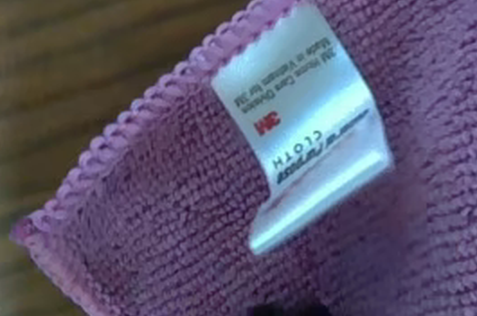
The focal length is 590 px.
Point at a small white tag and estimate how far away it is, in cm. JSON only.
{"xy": [292, 90], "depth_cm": 8.8}
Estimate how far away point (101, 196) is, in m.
0.087
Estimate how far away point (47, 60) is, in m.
0.091
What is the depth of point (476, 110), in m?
0.086
